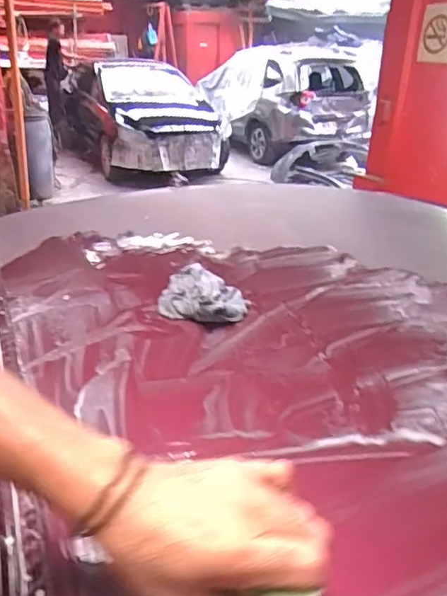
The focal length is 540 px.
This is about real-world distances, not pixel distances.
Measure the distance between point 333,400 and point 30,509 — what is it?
28.9 cm

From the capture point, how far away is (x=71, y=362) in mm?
589

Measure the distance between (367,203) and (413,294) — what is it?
687 mm

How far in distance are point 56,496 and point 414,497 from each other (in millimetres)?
277

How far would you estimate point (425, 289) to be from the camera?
2.444 feet

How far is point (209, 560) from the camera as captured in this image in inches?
11.88

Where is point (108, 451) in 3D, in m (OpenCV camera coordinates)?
(-0.074, 0.099, 0.343)

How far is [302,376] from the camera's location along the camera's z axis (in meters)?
0.56

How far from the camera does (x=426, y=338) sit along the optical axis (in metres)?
0.63

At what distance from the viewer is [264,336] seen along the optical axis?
2.020 ft

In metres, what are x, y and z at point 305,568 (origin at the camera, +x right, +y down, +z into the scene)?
(0.047, 0.153, 0.306)

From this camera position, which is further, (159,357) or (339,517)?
(159,357)

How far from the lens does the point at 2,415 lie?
32.9cm

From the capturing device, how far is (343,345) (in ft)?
2.00

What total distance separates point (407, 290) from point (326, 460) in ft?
1.16

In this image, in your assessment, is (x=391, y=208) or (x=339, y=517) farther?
(x=391, y=208)

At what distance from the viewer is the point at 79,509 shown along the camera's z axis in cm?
32.1

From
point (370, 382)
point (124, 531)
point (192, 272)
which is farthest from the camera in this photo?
point (192, 272)

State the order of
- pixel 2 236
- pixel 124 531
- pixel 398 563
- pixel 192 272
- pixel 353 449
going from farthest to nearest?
1. pixel 2 236
2. pixel 192 272
3. pixel 353 449
4. pixel 398 563
5. pixel 124 531

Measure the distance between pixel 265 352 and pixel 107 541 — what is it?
30.6 centimetres

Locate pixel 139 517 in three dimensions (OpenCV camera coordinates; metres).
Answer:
(-0.050, 0.130, 0.316)

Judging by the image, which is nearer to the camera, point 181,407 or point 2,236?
point 181,407

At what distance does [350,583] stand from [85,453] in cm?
19.9
